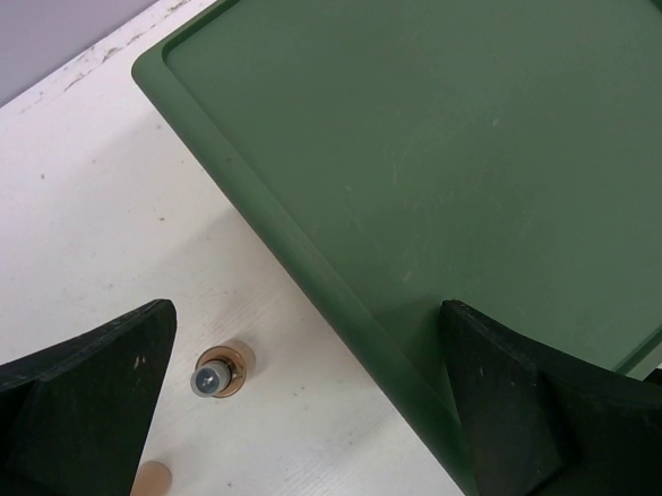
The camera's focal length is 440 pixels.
I'd like the distance from the camera to point x=127, y=154. I need it in m. Round it. Reply in plain English.
=> The camera is 0.37 meters from point x=127, y=154.
From the camera's viewpoint, is point x=316, y=386 closer in than point x=396, y=116? Write 1 for yes and 0 for no.
=> 0
Which object, point x=247, y=95 or point x=353, y=464, has more distance to the camera? Reply in plain English.
=> Point x=353, y=464, I'd say.
What's the camera's distance to point x=522, y=60 (m)? Round it. Reply in plain English.
=> 0.16 meters.
How far from point x=316, y=386 is point x=396, y=116 (m)? Round it. Reply in plain English.
=> Estimated: 0.26 meters.
In this photo, does point x=409, y=85 lie less than 0.2 meters from the point the shot was taken from? Write 1 for yes and 0 for no.
=> 1
